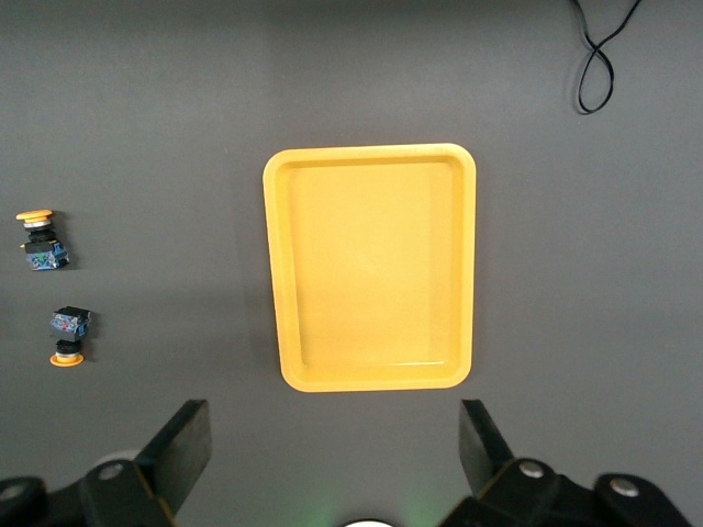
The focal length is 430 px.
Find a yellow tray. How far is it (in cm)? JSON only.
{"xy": [371, 224], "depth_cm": 56.8}
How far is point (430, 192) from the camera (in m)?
0.556
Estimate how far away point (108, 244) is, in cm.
58.8
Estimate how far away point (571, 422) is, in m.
0.637
